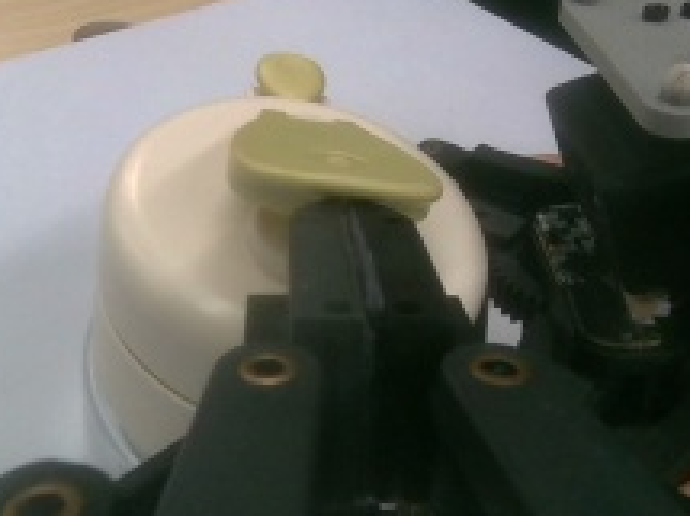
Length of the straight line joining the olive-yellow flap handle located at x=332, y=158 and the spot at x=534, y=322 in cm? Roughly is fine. 8cm
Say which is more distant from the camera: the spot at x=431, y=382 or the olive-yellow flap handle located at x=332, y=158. the olive-yellow flap handle located at x=332, y=158
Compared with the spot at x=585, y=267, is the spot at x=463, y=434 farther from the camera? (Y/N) N
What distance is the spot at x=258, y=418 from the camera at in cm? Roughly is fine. 6cm
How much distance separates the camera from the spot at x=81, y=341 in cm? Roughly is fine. 23cm
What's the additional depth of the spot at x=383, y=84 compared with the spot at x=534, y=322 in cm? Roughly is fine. 24cm
